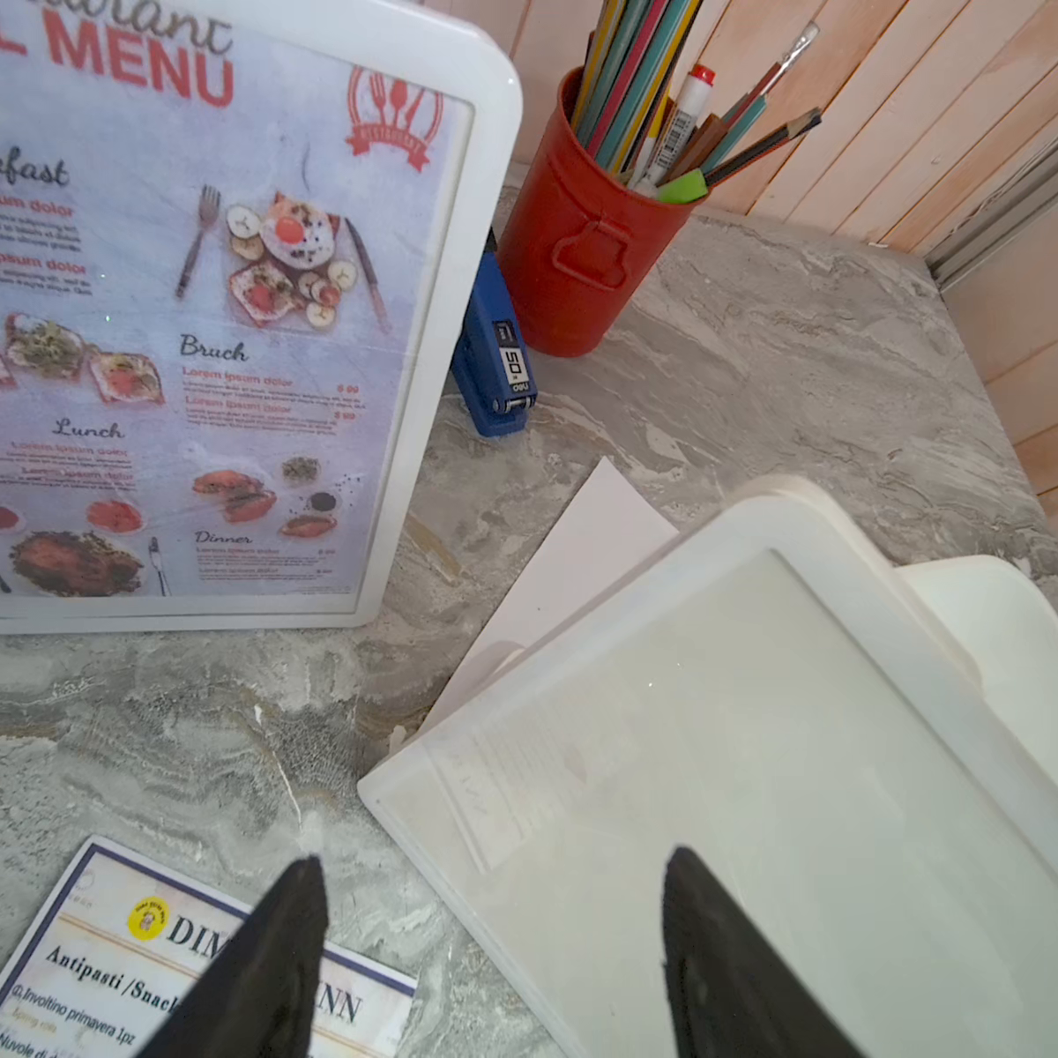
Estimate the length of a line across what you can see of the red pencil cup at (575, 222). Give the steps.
Actual size ≈ 8.2 cm
Edge pixels: (523, 185), (647, 273)
Size in the image = √((647 − 523)² + (273 − 185)²) = 152 px
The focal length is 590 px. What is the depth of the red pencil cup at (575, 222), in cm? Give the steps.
Distance = focal length × actual size / size in the image = 590 × 8.2 / 152 = 31.8 cm
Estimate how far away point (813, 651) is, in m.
0.11
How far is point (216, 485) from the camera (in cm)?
19.5
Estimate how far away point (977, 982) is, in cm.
11.5
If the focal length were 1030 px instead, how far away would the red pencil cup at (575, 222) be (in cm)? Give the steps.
Distance = focal length × actual size / size in the image = 1030 × 8.2 / 152 = 55.6 cm
